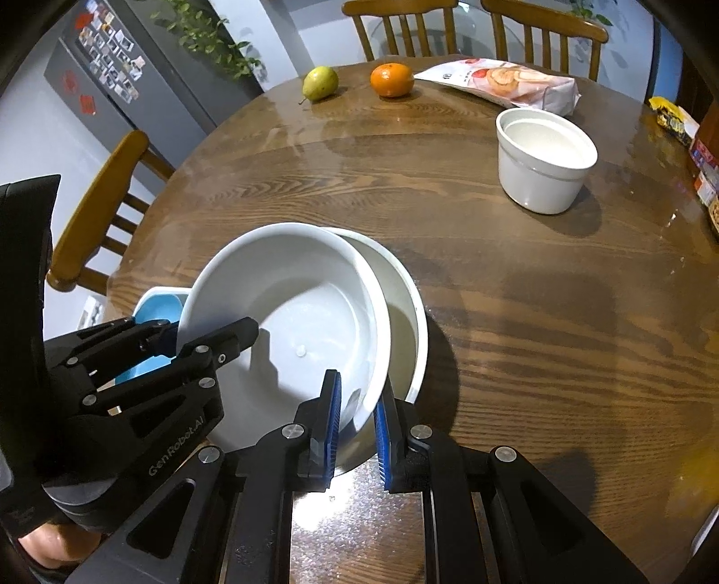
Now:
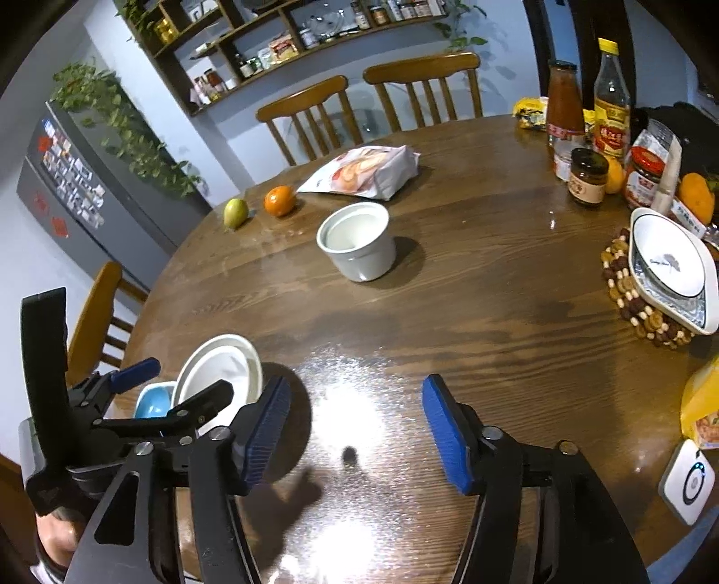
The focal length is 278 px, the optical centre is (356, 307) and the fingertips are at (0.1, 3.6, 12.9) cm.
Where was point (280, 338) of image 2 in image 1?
[396, 249]
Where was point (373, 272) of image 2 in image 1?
[552, 205]
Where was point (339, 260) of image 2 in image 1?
[517, 167]
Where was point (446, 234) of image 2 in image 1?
[615, 196]
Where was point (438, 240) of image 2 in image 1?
[608, 199]
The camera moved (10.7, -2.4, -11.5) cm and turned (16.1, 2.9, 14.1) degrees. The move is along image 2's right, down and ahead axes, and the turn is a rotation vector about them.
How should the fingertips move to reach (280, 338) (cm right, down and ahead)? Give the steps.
In image 1: (396, 249)
Lens distortion: small
With the camera's turn undone = (396, 249) rotated by (-16.1, -2.9, -14.1) degrees = (376, 321)
Disparity in x = 376 - 280 = 96 px
Pixels from centre = 376 - 356 = 20 px
Depth = (focal length * move right - pixels from centre * move ahead) / disparity = (278 * 10.7 - 20 * (-11.5)) / 96 = (2974.6 - (-230)) / 96 = 3204.6 / 96 = 33.4 cm
Right of the camera ≈ -9.5 cm
Down from the camera ≈ 3.8 cm
Offset = (right, down, depth) - fingertips = (-9.5, 3.8, 33.4) - (0.1, 3.6, 12.9) = (-9.6, 0.2, 20.5) cm
Would the fingertips close on that exact spot? no
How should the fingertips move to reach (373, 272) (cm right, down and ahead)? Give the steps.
In image 1: (552, 205)
Lens distortion: too large to triangulate
Depth by eye ≈ 30.6 cm
Right of the camera = (x - centre x) * depth / focal length = (373 - 356) * 30.6 / 278 = 1.9 cm
Down from the camera = (y - centre y) * depth / focal length = (272 - 307) * 30.6 / 278 = -3.9 cm
Offset = (right, down, depth) - fingertips = (1.9, -3.9, 30.6) - (0.1, 3.6, 12.9) = (1.8, -7.5, 17.7) cm
Would the fingertips close on that exact spot? no
